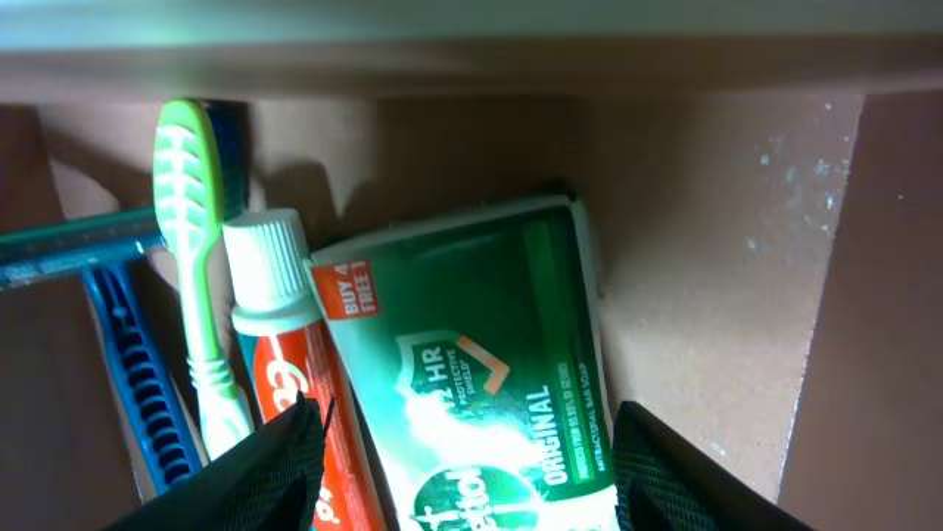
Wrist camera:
How far must I push the gripper forward so the fingertips line up with the toothbrush near <187, 174>? 0.9 inches
The toothbrush near <187, 174> is the target. How far do I shift sideways and vertically to align? Left 2.2 inches, up 1.9 inches
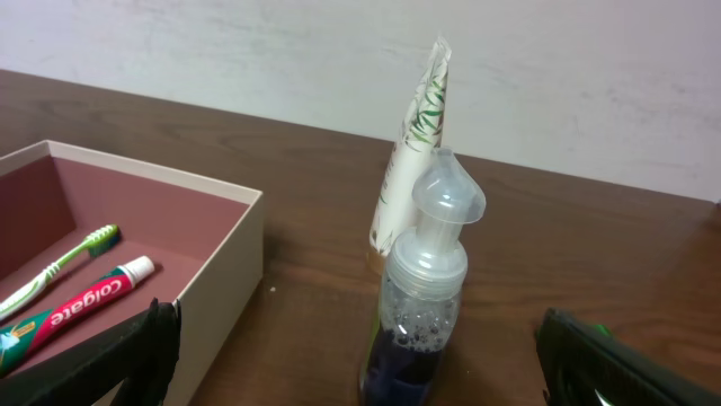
How far must I push the gripper forward so the fingertips line up with the toothbrush near <104, 237>? 7.5 inches
The red Colgate toothpaste tube is the target. How far do I shift sideways and vertically to align? Left 8.3 inches, down 4.0 inches
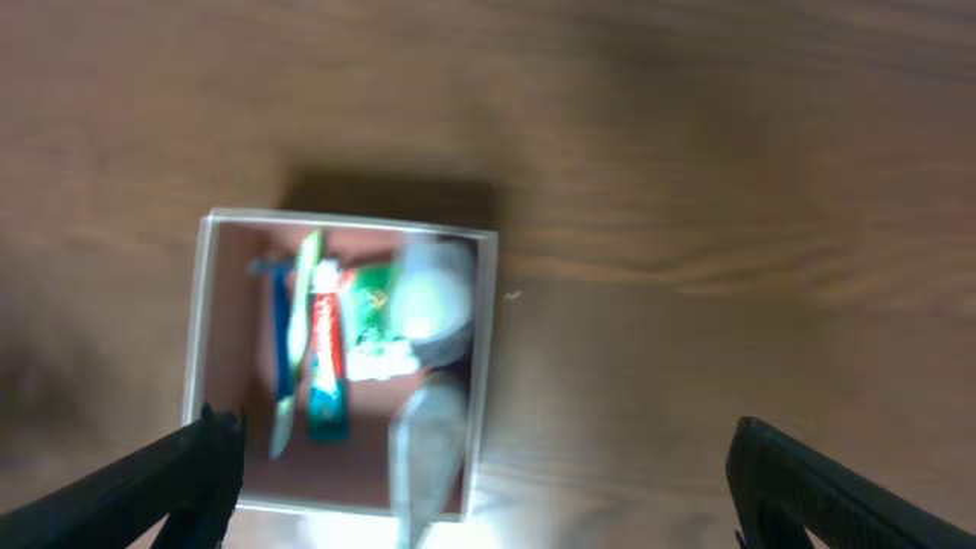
How far must I push the gripper forward so the fingertips line up with the container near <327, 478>? 8.1 inches
The container is the target. How far do I shift sideways and vertically to align? Left 4.8 inches, down 9.1 inches
